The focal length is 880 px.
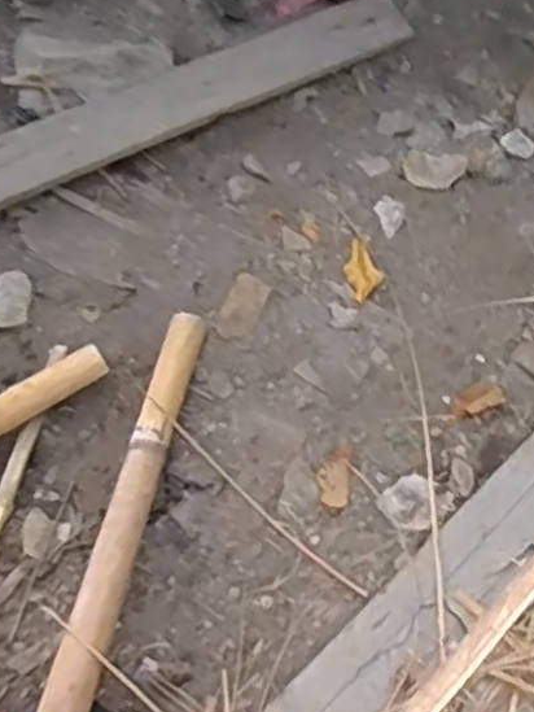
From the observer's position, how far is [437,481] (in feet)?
2.915

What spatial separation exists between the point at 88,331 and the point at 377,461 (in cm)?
34.8

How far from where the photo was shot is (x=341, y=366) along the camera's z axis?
37.66 inches

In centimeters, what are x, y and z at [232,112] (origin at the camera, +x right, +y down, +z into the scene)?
(-4.1, -30.6, 110.0)

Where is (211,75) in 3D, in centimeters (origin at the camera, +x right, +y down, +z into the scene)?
(-6.7, -35.3, 110.9)

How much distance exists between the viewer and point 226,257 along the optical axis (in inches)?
40.12

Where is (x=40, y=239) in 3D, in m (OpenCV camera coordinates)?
(-0.261, -0.137, 1.046)

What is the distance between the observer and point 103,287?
1005mm

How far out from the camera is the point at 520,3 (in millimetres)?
1136

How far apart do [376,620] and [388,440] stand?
7.40 inches

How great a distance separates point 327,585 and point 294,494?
9.6 cm

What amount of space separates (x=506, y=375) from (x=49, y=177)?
57.4cm

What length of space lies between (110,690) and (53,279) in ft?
1.477

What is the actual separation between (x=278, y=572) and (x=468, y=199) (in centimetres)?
49.6

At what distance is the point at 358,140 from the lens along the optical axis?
1082 millimetres

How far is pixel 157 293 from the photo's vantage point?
3.266 ft

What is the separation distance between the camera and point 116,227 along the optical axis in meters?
1.044

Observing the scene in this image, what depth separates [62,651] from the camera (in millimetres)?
783
